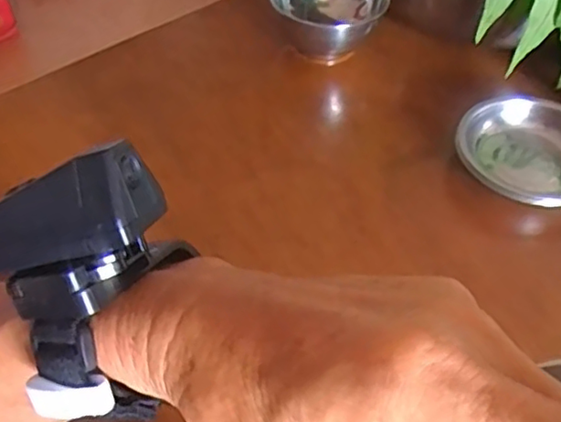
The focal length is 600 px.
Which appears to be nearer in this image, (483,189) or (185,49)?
(483,189)

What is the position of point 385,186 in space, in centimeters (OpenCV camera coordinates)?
(8.2, -1.9, 47.1)

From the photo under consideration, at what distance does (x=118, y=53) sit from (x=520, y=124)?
368mm

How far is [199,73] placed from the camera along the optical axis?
1.830ft

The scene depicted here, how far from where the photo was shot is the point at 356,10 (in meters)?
0.563

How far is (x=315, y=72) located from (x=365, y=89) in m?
0.050

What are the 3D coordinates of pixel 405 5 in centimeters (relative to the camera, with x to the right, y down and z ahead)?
(11.9, -19.6, 57.4)

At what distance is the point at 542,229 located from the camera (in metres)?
0.458

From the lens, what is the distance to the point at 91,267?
0.623 ft

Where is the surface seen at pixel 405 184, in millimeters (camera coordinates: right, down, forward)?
(98, -21, 472)

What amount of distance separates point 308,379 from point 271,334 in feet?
0.063

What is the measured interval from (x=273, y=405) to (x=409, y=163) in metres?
0.357

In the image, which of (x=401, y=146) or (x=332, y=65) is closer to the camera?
(x=401, y=146)

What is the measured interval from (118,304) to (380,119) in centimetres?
38.2

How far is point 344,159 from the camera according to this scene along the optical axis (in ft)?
1.603

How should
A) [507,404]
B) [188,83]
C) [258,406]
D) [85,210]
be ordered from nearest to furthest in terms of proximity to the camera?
1. [507,404]
2. [258,406]
3. [85,210]
4. [188,83]

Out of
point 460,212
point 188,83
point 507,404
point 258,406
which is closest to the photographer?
point 507,404

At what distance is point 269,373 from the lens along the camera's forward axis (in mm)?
162

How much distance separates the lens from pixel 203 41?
586mm

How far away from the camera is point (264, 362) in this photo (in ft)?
0.539

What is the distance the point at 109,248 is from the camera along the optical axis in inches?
7.37

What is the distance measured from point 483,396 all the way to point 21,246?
0.146 meters
